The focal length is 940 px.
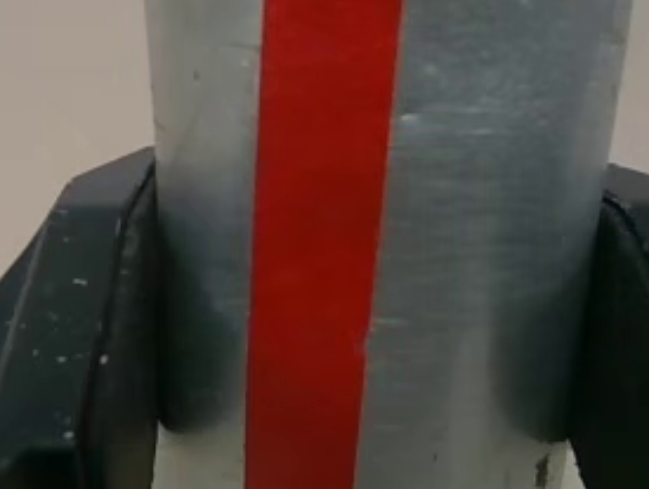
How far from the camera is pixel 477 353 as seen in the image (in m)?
0.077

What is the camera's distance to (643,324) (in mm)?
75

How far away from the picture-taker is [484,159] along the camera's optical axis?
0.069 m

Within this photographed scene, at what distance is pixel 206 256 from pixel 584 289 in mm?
33

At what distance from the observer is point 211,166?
0.072m

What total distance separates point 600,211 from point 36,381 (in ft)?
0.159

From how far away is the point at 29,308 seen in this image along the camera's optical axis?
0.068 meters

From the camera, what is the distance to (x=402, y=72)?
0.212 feet

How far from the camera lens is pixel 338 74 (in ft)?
0.213

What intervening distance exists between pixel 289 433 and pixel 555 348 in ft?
0.078

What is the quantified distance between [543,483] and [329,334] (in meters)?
0.031

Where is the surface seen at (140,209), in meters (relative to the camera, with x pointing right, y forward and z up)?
(-0.016, 0.080, 0.003)

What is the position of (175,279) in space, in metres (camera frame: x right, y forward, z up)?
(-0.013, 0.080, -0.003)

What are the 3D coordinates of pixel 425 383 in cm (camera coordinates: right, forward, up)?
(0.8, 7.7, -1.1)

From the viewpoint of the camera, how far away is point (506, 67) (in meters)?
0.066

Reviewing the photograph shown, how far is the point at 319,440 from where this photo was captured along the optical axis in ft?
0.260

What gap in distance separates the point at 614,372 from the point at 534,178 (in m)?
0.019

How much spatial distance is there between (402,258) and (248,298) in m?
0.013
